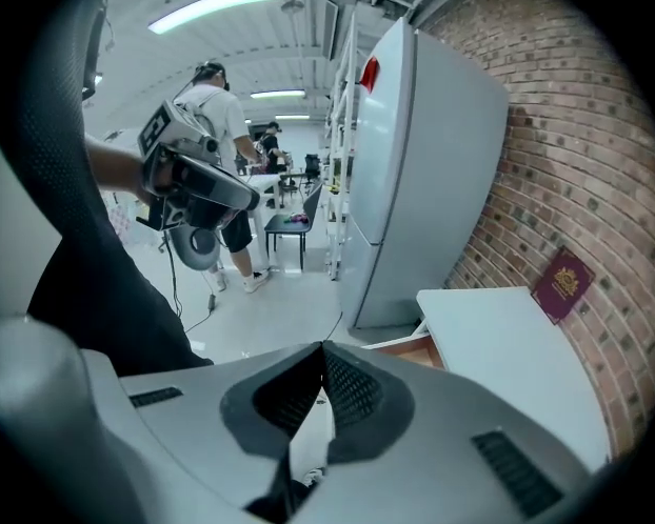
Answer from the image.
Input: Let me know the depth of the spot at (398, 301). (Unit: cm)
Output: Looks like 90.1 centimeters.
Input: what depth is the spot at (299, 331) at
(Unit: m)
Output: I'd say 1.018 meters.
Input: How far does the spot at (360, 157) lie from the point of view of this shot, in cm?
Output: Somewhere near 73.5 centimeters.
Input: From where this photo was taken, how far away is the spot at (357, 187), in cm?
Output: 81.7 centimeters from the camera.
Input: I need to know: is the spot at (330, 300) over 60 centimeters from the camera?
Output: yes
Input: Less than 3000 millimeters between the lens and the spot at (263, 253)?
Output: yes
